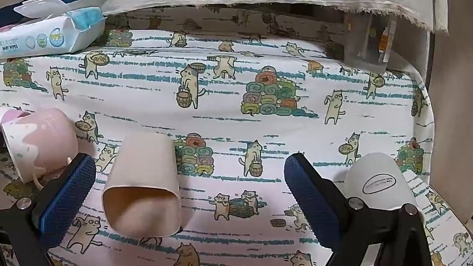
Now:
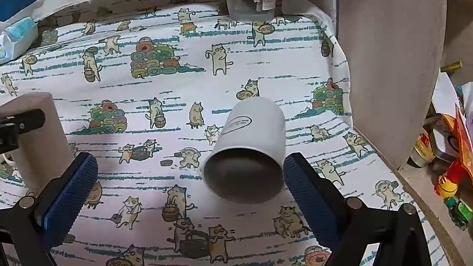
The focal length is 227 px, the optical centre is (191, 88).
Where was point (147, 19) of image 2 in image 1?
[252, 45]
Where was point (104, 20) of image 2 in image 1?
[197, 35]
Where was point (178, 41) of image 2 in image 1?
[303, 79]
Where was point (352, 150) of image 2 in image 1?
[433, 207]
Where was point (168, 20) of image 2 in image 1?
[279, 52]
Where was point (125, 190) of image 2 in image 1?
[234, 259]
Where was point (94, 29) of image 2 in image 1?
[185, 42]
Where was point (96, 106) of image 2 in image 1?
[177, 139]
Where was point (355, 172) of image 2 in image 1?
[439, 228]
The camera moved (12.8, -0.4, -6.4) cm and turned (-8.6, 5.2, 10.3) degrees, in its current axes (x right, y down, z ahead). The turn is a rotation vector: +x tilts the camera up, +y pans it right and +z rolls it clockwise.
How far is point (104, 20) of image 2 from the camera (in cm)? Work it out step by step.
In image 1: (197, 35)
Lens distortion: too large to triangulate
Depth ≈ 40.6 cm
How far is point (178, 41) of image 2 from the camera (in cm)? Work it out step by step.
In image 1: (303, 79)
Lens distortion: too large to triangulate
Depth ≈ 32.7 cm
